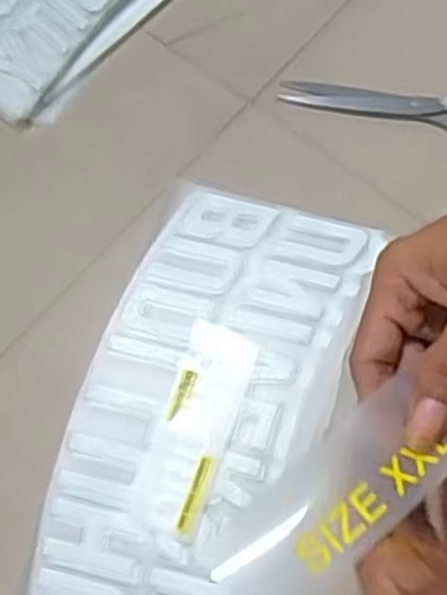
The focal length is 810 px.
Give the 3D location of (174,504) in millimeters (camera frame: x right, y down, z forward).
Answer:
(-27, 119, 475)

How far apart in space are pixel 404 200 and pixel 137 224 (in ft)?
0.60

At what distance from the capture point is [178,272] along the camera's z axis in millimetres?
529

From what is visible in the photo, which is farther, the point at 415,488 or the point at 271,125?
the point at 271,125

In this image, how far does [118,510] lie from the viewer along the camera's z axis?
477mm

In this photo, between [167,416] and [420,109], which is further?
[420,109]

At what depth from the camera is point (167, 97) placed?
580 millimetres

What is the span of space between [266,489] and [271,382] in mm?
64

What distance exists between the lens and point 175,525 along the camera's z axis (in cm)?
46.9

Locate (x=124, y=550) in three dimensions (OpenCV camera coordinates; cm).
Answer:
(-5.5, 14.2, 46.9)

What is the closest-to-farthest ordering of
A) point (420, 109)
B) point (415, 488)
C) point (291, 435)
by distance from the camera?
1. point (415, 488)
2. point (291, 435)
3. point (420, 109)

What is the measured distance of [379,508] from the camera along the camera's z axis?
310 millimetres

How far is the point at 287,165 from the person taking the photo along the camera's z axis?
0.57 meters

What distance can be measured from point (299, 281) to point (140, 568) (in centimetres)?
19.5

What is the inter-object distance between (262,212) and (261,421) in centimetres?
13.9

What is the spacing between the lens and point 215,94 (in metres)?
0.58

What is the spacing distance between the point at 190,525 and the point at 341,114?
294 millimetres

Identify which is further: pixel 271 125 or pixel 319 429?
pixel 271 125

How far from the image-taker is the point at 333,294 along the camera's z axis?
51.6 cm

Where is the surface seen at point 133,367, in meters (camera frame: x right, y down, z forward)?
(-0.054, 0.043, 0.509)

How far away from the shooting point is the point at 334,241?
0.53 m

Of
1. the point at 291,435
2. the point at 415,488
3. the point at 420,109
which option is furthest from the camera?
the point at 420,109

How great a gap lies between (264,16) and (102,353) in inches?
11.13
